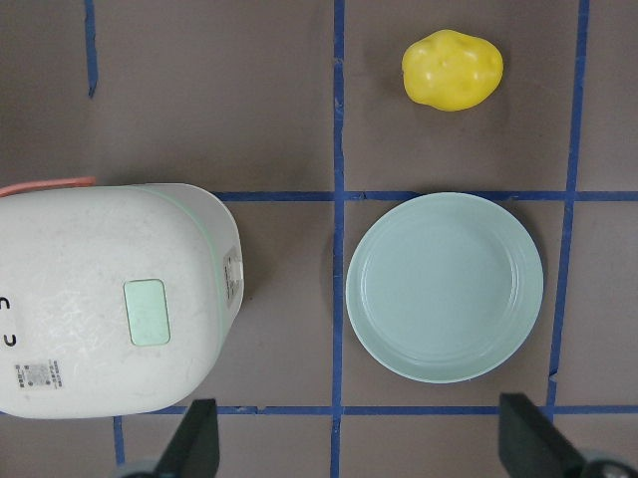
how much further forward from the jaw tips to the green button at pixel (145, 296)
~14.9 cm
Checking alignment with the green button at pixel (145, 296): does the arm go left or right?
left
